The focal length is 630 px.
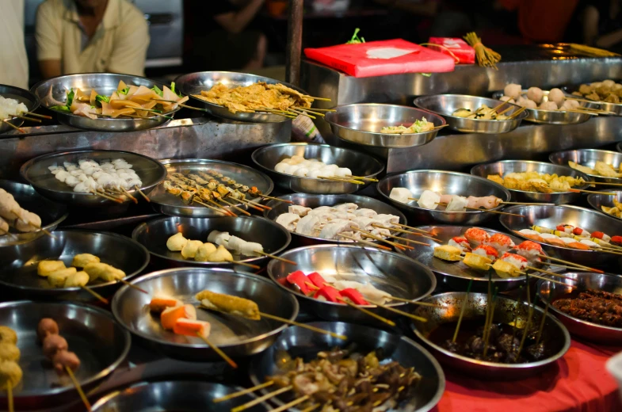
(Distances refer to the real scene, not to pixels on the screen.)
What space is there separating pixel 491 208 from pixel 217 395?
2378mm

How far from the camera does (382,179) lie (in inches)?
171

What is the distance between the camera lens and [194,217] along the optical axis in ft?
11.8

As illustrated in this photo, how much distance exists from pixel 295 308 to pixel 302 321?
0.84 ft

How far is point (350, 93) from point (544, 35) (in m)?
5.57

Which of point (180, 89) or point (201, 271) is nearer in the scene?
point (201, 271)

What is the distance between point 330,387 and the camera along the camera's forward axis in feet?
7.86

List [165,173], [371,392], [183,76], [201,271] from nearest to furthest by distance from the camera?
[371,392], [201,271], [165,173], [183,76]

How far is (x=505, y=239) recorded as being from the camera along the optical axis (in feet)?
12.1

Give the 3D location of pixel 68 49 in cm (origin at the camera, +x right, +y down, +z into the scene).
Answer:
(-226, -146, 588)

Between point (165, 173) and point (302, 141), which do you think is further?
point (302, 141)

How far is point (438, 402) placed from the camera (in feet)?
8.54

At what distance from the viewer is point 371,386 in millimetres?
2447

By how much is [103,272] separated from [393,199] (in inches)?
75.5

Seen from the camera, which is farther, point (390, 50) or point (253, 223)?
point (390, 50)

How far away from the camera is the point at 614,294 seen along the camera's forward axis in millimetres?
3414

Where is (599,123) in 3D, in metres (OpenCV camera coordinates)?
(2.62, -0.75, 5.72)

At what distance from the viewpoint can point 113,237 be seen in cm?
325

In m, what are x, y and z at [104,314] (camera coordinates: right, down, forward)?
(-0.85, 0.45, 2.61)

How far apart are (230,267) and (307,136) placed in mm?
1884

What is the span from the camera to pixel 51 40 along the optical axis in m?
5.82

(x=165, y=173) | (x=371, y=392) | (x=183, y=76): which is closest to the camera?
(x=371, y=392)

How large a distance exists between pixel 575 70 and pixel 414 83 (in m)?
1.98
